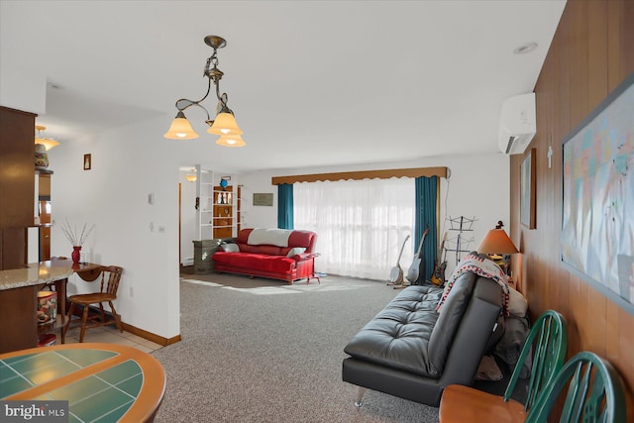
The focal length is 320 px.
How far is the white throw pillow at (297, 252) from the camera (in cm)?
636.3
